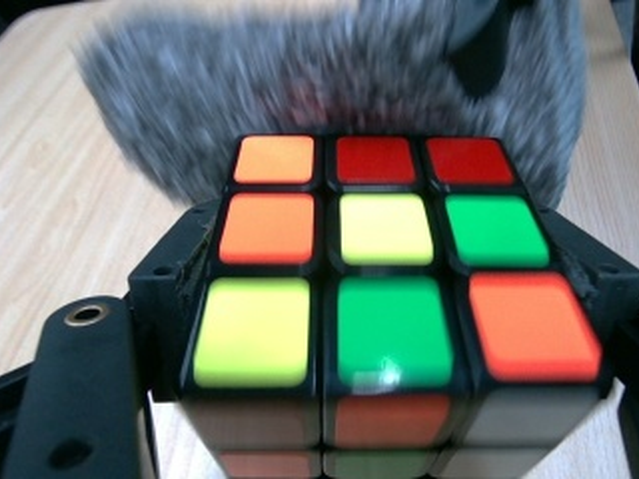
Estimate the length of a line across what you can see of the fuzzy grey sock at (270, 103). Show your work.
True span ≈ 12.1 cm
Opposite edges: (98, 103), (582, 103)
Span in pixels = 582 − 98 = 484 px
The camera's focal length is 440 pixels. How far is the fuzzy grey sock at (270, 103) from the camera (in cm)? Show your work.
Depth = focal length × true span ÷ span in pixels = 440 × 12.1 ÷ 484 = 11.0 cm
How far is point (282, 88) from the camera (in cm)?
9.7
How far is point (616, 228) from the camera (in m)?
0.201
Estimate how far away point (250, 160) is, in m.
0.088
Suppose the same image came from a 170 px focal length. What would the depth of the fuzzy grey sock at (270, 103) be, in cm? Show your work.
Depth = focal length × true span ÷ span in pixels = 170 × 12.1 ÷ 484 = 4.2 cm
